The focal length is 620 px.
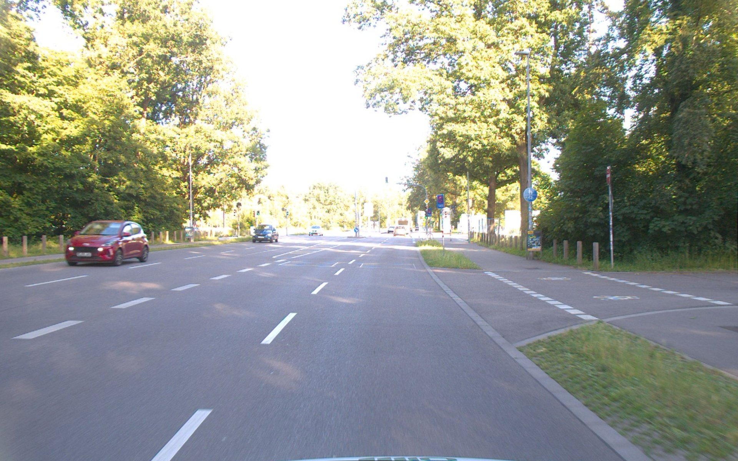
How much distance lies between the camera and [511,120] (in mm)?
39264

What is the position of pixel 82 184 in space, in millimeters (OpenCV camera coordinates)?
(-18543, -2566, 39311)

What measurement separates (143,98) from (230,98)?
11.1 m

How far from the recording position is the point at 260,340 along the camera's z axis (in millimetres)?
8294

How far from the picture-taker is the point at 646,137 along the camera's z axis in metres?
23.5

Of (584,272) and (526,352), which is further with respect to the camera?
(584,272)

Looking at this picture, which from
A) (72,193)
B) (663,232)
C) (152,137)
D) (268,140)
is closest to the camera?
(663,232)

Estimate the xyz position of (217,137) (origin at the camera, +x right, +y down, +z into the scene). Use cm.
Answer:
(-1274, -692, 5031)

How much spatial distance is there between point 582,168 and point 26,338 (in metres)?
20.3

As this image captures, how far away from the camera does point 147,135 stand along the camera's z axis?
44586 mm

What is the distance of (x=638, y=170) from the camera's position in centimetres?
2575

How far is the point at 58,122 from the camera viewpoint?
33.3 metres

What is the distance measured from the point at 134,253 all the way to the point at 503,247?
2348cm

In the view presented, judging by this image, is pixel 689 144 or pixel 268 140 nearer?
pixel 689 144

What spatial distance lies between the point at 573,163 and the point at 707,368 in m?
18.1

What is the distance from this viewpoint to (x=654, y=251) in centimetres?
2141

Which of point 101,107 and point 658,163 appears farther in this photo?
point 101,107

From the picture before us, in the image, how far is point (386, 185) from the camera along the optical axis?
5994cm

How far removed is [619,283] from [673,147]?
5475 millimetres

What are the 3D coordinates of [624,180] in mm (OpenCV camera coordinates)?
(8794, -1548, 21853)

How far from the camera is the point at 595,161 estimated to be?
23345 mm

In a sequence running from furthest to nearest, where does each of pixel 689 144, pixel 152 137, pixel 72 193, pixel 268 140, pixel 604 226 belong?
pixel 268 140 → pixel 152 137 → pixel 72 193 → pixel 604 226 → pixel 689 144

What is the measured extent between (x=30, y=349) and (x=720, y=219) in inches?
895
